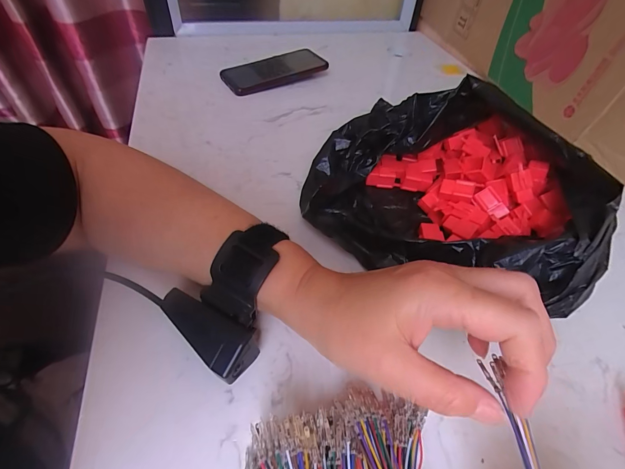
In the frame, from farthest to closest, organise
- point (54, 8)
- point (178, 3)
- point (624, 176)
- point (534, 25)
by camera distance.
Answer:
point (54, 8), point (178, 3), point (534, 25), point (624, 176)

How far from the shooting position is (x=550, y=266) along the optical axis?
0.762ft

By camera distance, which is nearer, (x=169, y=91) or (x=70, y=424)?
(x=70, y=424)

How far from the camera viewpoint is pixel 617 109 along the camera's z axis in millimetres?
375

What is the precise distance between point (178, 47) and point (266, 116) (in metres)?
0.259

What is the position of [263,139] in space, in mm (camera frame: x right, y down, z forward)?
(-61, -118, 396)

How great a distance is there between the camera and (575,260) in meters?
0.222

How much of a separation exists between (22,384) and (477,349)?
49.3 cm

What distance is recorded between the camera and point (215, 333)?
201mm

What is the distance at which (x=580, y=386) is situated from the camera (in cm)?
22.4

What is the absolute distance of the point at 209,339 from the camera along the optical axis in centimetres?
20.0

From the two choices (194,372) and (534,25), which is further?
(534,25)

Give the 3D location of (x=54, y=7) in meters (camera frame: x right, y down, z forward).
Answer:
(-0.479, -0.422, 0.591)

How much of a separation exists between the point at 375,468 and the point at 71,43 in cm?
87.2

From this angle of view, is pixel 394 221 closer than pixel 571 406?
No

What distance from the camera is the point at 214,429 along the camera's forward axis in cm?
19.4

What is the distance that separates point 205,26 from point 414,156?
0.466m

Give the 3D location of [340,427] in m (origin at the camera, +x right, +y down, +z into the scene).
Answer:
(0.015, 0.106, 0.175)

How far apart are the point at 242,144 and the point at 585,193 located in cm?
33.1

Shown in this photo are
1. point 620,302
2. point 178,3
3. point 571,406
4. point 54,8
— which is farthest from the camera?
point 54,8

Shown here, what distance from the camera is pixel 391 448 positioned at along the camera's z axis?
0.170 metres

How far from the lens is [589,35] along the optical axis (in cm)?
38.9

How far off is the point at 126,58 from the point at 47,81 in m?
0.171
